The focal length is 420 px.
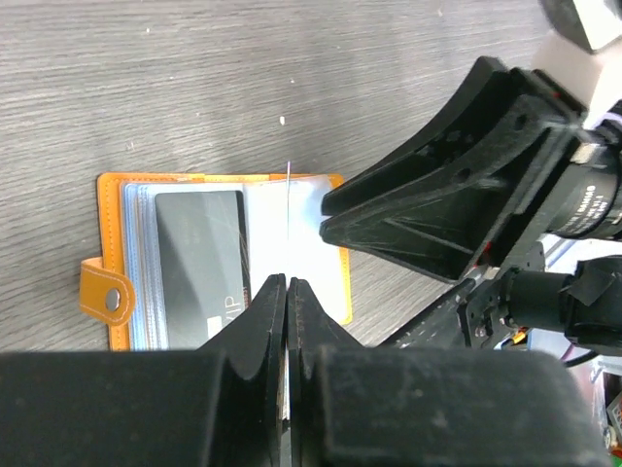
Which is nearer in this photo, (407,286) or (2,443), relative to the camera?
(2,443)

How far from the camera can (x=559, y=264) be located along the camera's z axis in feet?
1.874

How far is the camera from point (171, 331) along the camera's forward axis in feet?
0.699

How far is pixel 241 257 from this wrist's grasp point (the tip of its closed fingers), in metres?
0.097

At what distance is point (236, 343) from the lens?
0.085 m

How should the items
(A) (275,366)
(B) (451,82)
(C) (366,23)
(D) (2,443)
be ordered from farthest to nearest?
(B) (451,82) → (C) (366,23) → (A) (275,366) → (D) (2,443)

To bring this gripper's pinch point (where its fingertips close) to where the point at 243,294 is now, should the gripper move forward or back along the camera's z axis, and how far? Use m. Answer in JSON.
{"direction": "forward", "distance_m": 0.093}

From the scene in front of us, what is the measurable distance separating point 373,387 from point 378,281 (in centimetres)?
31.8

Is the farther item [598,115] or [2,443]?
[598,115]

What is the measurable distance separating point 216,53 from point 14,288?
165 mm

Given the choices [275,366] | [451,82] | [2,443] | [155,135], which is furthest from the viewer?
[451,82]

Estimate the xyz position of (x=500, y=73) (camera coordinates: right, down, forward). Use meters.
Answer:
(0.093, -0.078, 0.209)

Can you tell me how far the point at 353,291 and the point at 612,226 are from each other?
0.168m

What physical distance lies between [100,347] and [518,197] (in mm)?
214

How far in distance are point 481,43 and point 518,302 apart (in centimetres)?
28.0

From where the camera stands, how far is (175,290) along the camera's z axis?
0.703ft

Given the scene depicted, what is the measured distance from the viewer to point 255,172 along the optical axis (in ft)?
0.868

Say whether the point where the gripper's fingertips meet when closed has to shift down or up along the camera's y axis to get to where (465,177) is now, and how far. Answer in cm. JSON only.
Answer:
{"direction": "up", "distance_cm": 4.5}

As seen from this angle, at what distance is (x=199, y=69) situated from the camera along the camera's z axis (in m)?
0.239

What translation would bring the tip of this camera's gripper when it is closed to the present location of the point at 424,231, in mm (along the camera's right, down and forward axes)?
(69, -20, 76)

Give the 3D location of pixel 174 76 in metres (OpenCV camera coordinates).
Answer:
(-0.076, -0.087, 0.229)

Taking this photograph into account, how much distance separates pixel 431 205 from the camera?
0.717 ft

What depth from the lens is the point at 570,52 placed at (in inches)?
7.51

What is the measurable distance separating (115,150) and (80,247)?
52mm

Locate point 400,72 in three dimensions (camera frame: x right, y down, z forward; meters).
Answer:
(0.077, -0.138, 0.364)

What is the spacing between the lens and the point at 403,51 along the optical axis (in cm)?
36.6

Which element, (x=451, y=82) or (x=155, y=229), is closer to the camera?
(x=155, y=229)
